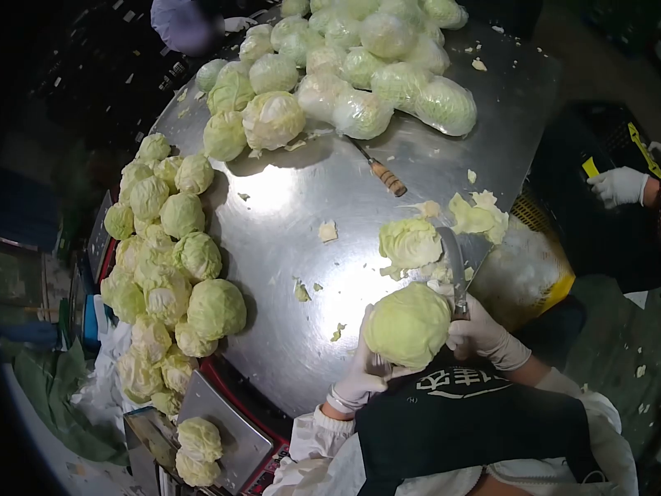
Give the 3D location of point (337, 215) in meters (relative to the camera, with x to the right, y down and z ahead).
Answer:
(0.015, -0.066, 0.520)

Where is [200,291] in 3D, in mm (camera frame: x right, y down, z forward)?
(-277, 86, 478)

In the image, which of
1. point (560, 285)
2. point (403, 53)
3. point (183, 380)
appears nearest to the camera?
point (403, 53)

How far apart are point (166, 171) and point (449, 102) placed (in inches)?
30.92

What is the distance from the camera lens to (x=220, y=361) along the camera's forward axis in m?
0.571

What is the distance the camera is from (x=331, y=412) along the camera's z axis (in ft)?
1.069

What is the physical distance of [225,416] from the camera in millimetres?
447

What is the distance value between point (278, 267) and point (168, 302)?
0.263 meters

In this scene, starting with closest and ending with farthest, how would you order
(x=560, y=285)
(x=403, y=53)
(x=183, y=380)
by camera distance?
1. (x=403, y=53)
2. (x=183, y=380)
3. (x=560, y=285)

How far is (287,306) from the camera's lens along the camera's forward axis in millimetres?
522

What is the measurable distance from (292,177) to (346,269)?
0.837 ft

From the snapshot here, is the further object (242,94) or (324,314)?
(242,94)

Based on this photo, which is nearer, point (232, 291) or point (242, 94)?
point (232, 291)

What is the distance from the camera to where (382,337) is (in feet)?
0.956

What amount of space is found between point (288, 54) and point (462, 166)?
61.4 centimetres

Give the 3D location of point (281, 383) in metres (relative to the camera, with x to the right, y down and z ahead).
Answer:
(-0.122, 0.298, 0.508)

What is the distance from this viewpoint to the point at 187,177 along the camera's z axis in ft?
1.936

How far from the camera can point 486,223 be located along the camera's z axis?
1.333 feet

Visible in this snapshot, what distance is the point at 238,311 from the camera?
48.6cm

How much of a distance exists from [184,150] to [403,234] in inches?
34.70

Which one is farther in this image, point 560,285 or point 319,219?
point 560,285

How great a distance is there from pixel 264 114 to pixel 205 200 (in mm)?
318

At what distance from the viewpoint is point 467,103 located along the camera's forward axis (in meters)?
0.386
